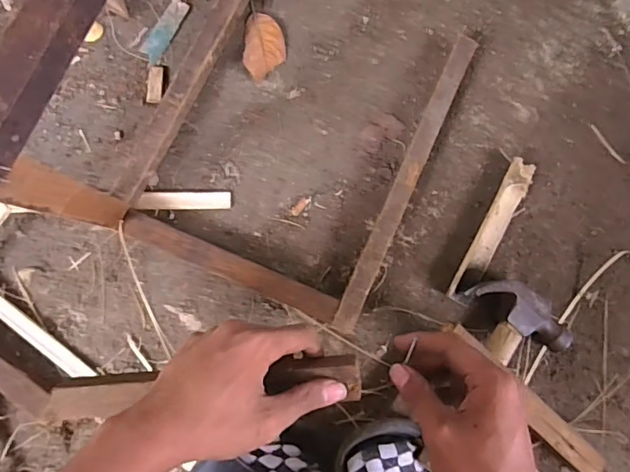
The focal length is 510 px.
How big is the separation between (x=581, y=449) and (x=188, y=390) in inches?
17.11

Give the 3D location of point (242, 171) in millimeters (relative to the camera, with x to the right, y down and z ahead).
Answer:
(-82, -73, 577)

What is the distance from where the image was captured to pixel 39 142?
567mm

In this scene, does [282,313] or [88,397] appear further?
[282,313]

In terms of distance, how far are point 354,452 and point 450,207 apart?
285 mm

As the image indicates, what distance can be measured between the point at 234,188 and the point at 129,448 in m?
0.320

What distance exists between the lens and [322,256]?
1.878 feet

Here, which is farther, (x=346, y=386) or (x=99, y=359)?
(x=99, y=359)

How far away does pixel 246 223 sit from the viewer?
578 mm

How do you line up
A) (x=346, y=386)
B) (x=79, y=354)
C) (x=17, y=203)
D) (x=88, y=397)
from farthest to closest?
(x=79, y=354) → (x=88, y=397) → (x=346, y=386) → (x=17, y=203)

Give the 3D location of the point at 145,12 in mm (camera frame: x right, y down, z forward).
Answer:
(-199, -262, 601)

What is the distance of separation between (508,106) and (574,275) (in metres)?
0.213

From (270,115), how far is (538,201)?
0.328 metres

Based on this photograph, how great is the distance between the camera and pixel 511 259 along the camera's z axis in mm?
573

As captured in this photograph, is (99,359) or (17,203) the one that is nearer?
(17,203)

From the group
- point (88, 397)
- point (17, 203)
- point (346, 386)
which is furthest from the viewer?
point (88, 397)

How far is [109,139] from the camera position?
582 mm

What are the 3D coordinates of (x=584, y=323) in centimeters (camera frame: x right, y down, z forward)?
(30.9, 10.0, 56.8)

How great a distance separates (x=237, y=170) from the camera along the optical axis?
22.73 inches

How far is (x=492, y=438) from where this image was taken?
12.66 inches

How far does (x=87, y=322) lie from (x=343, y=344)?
0.921 feet

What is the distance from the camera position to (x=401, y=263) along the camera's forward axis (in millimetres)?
572

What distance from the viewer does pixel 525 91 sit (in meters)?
0.591
